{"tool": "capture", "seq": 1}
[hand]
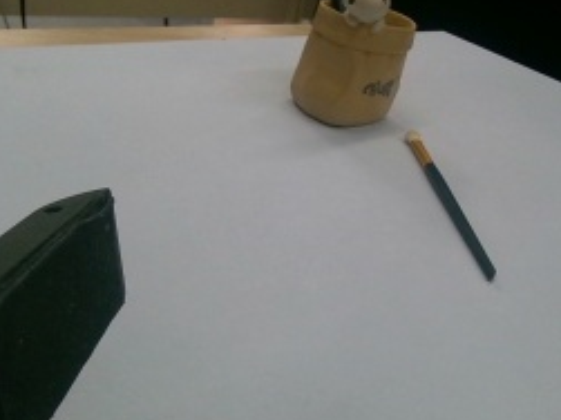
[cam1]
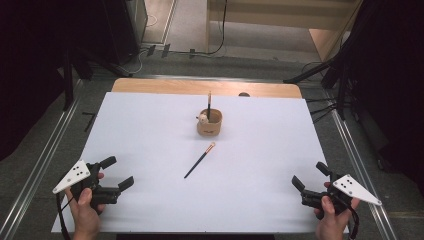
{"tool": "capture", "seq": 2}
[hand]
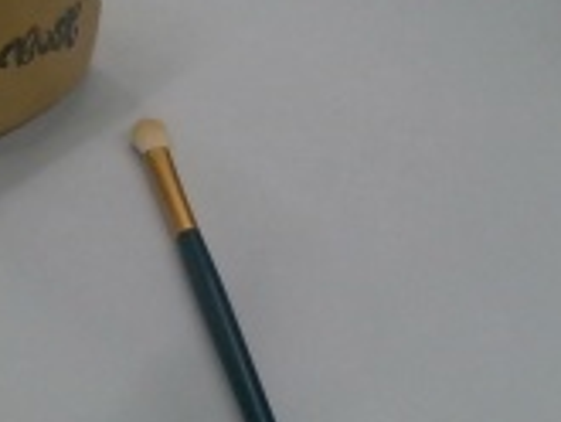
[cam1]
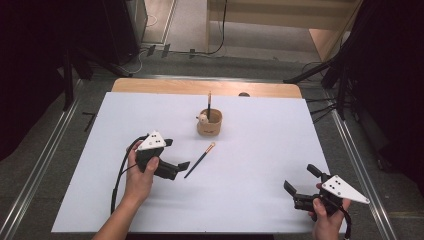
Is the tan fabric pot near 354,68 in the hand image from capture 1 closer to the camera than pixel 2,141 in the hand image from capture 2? nope
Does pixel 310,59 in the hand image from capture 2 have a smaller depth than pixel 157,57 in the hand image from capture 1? yep
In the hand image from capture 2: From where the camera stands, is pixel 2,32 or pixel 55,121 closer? pixel 2,32
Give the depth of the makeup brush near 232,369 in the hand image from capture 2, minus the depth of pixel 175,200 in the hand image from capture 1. -2.7in
